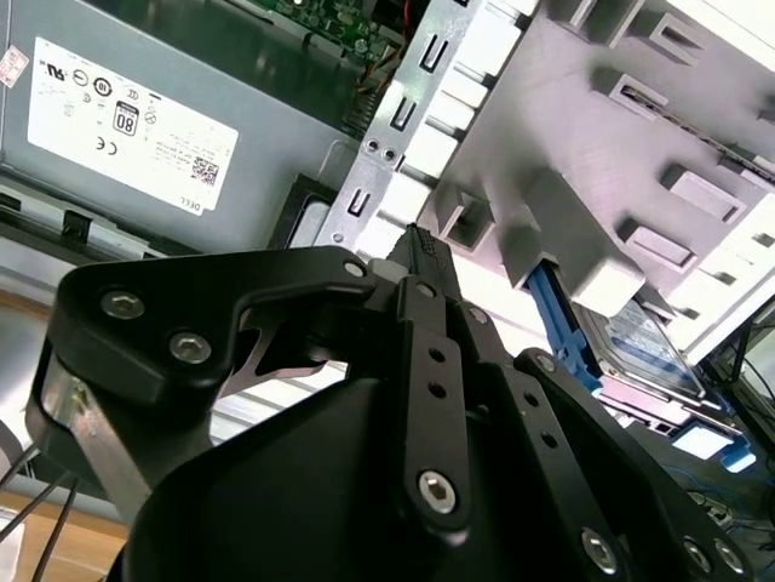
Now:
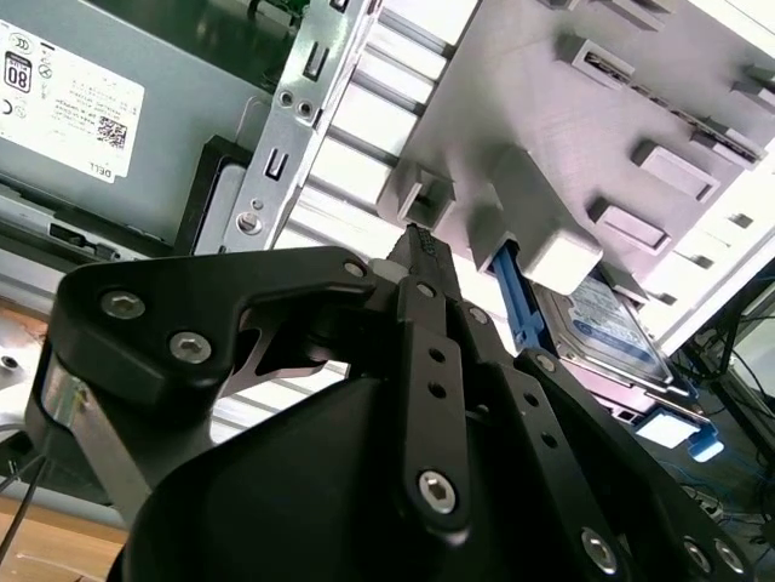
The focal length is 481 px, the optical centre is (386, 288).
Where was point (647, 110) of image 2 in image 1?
[677, 138]
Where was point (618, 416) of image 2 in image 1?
[654, 428]
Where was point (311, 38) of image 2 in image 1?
[401, 94]
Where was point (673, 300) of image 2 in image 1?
[697, 314]
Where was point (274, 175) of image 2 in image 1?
[355, 212]
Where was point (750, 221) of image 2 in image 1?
[772, 240]
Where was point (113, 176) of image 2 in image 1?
[201, 209]
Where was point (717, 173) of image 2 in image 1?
[743, 197]
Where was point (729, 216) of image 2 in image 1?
[753, 236]
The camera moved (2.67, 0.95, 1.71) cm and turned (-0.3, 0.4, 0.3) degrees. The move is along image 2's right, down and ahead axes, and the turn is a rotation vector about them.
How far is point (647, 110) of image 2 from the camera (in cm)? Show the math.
In image 1: (677, 138)
Lens distortion: small
Corrected for the turn = (677, 138) rotated by (0.3, -0.4, -0.3) degrees = (672, 134)
Shift in x = 672 − 647 = 25 px
Pixels from centre = 672 − 386 = 286 px
Depth = (focal length × move right − pixels from centre × move ahead) ÷ shift = (481 × 2.67 − 286 × 1.71) ÷ 25 = (1284.27 − 489.06) ÷ 25 = 795.21 ÷ 25 = 31.8 cm
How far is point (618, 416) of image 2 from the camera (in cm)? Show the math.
In image 1: (654, 428)
Lens distortion: small
Corrected for the turn = (654, 428) rotated by (0.3, -0.4, -0.3) degrees = (650, 423)
Shift in x = 650 − 618 = 32 px
Pixels from centre = 650 − 386 = 264 px
Depth = (focal length × move right − pixels from centre × move ahead) ÷ shift = (481 × 2.67 − 264 × 1.71) ÷ 32 = (1284.27 − 451.44) ÷ 32 = 832.83 ÷ 32 = 26.0 cm
